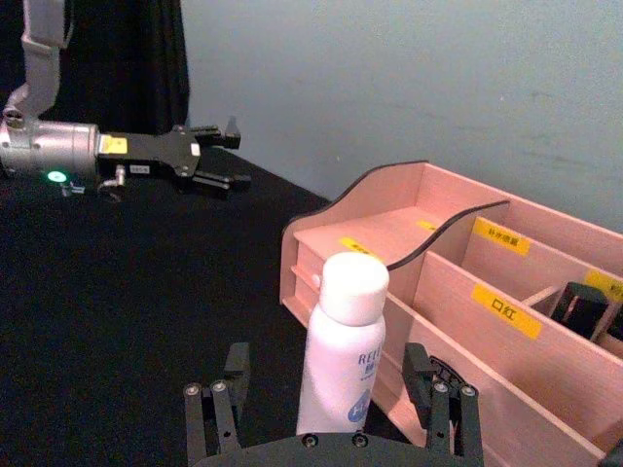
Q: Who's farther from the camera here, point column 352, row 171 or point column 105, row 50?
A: My answer is point column 105, row 50.
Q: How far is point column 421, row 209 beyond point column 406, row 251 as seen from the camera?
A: 3.7 inches.
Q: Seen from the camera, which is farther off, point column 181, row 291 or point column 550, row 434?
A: I'd go with point column 181, row 291.
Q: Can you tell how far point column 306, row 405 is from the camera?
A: About 9.2 inches.
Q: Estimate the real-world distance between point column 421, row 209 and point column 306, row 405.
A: That's roughly 11.3 inches.
